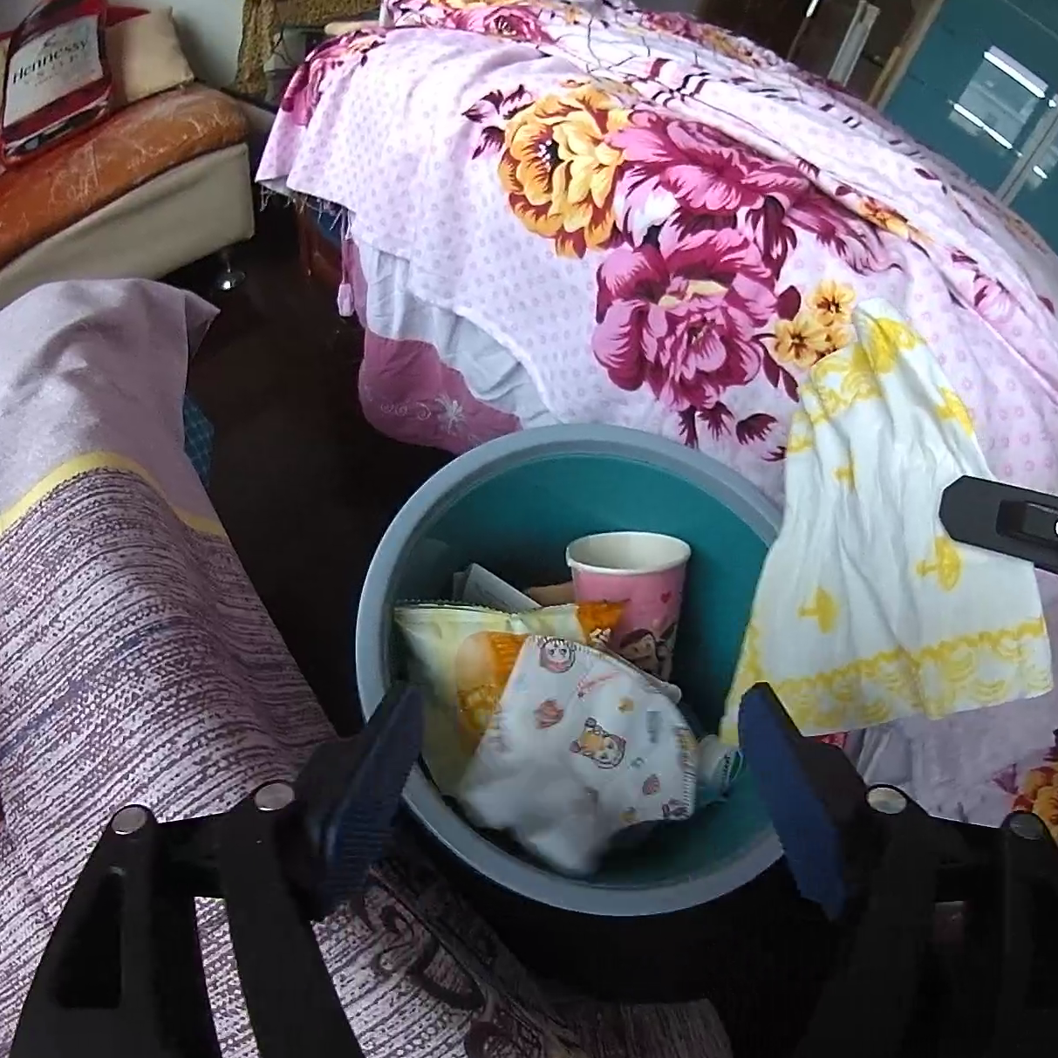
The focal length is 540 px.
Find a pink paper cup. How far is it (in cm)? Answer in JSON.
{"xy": [642, 569], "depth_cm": 27.5}
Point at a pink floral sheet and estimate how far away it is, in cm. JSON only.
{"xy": [657, 212], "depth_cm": 24.8}
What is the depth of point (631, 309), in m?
0.29
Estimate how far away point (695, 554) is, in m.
0.32
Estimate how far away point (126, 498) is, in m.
0.15
